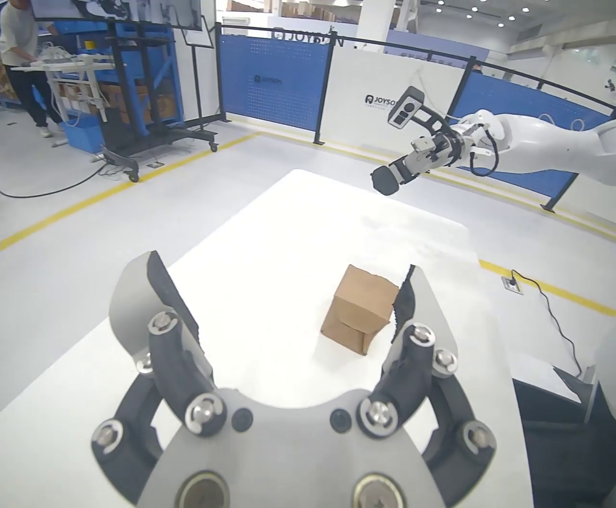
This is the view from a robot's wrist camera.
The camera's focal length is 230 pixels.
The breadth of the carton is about 73 mm.
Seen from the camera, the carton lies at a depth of 289 mm.
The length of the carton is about 116 mm.
